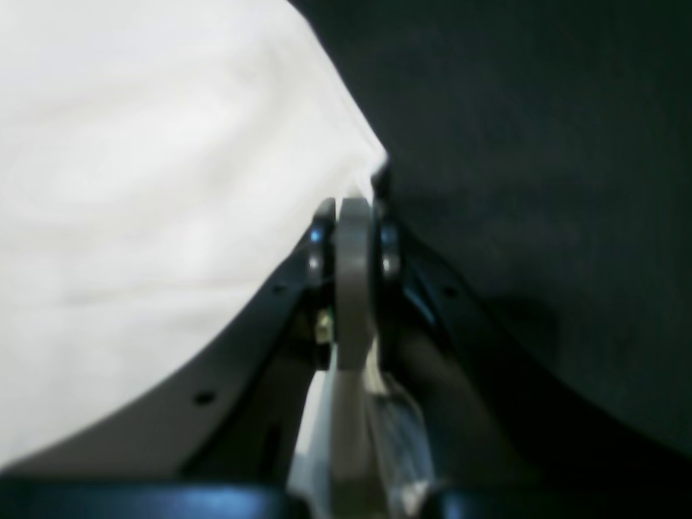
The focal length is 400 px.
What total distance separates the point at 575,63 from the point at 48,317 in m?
0.226

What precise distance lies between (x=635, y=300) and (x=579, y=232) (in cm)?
3.1

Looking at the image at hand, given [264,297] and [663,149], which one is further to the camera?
[663,149]

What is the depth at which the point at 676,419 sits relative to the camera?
0.130m

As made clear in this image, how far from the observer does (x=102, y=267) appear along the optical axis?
16.4 cm

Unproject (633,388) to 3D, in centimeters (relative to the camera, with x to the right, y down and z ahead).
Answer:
(10.0, 4.5, 13.3)

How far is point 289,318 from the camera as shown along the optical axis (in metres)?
0.078

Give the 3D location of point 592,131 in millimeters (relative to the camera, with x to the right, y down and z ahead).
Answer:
(85, -44, 133)

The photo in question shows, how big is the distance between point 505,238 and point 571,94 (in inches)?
2.15

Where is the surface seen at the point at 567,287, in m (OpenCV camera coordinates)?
(0.078, 0.010, 0.136)

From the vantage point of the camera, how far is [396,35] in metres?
0.141

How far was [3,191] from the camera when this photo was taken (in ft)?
0.561

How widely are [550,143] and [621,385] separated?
3.47 inches

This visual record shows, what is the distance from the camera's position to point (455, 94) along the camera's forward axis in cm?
14.0

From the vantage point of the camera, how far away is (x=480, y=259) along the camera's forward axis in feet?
0.461

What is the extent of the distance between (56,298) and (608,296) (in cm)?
21.5

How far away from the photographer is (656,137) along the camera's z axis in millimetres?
129

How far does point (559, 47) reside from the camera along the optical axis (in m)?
0.133

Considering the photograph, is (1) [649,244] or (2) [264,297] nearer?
(2) [264,297]

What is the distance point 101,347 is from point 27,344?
3.5 centimetres
